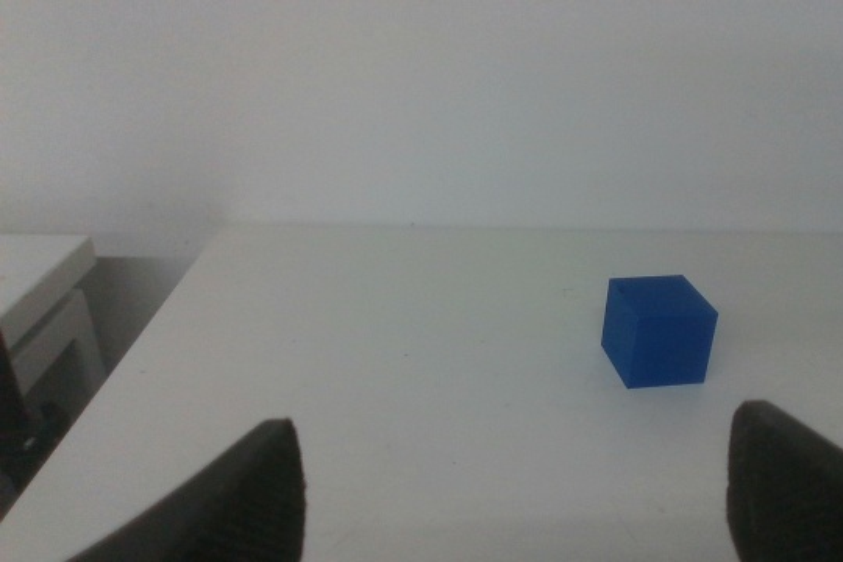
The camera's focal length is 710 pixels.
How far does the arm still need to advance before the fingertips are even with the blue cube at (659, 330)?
Roughly 28.4cm.
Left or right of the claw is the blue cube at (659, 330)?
Right.
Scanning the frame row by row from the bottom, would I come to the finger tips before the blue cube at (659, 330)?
Yes.
